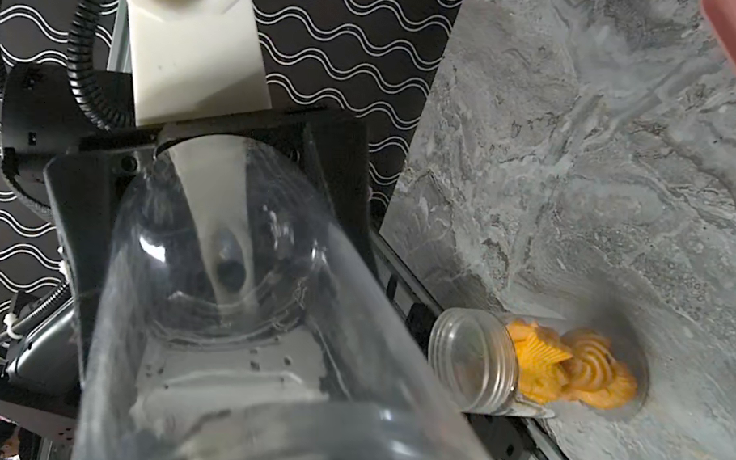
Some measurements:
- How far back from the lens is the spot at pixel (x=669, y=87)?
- From the viewpoint of this photo, the spot at pixel (x=669, y=87) is 44.7 cm away.
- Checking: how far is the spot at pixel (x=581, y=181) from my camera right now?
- The z-distance from the camera to the spot at pixel (x=581, y=181) is 50.3 cm.
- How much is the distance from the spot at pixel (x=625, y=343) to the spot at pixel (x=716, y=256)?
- Going straight from the spot at pixel (x=625, y=343) to the spot at pixel (x=716, y=256) covers 8.3 cm.
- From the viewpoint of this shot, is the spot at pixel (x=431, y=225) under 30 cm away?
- No
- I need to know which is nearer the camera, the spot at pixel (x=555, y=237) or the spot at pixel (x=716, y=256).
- The nearer to the camera, of the spot at pixel (x=555, y=237) and the spot at pixel (x=716, y=256), is the spot at pixel (x=716, y=256).
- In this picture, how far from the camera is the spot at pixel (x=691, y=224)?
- The spot at pixel (x=691, y=224) lies at roughly 42.3 cm from the camera.
